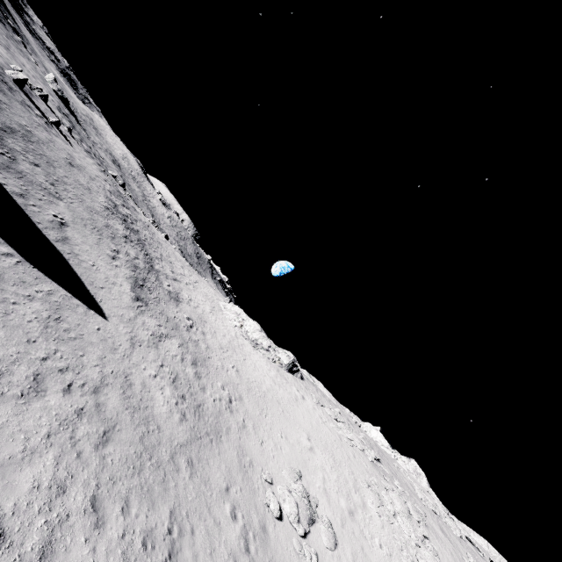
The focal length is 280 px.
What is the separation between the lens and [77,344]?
11.2 metres

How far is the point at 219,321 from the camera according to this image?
33.9 metres

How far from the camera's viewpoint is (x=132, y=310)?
679 inches

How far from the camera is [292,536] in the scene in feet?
44.9

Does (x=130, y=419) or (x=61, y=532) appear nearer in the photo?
(x=61, y=532)

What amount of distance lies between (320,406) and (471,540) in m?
20.3

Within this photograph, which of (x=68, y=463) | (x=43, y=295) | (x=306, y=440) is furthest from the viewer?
(x=306, y=440)

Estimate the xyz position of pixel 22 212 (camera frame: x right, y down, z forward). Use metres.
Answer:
(-12.76, -3.40, 13.87)

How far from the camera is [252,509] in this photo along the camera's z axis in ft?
42.4

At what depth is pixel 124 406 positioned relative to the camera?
36.5ft

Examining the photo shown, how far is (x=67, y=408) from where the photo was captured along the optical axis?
28.9 feet

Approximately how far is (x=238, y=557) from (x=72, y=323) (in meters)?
11.1

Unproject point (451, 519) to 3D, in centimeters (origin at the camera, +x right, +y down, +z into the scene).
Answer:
(1831, 2556, 3012)

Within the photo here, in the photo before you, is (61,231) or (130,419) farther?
(61,231)

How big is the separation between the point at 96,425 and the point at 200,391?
835 cm

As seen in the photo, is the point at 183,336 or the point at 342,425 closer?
the point at 183,336

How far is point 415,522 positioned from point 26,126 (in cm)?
4409

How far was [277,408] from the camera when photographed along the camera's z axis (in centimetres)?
2442

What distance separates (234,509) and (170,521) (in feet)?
13.0

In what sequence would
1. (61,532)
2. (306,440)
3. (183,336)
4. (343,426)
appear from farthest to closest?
(343,426), (306,440), (183,336), (61,532)

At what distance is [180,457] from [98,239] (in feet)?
51.2

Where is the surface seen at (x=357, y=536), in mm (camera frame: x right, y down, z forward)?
(4794, 15915, 17531)

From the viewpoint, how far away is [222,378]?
2123 cm
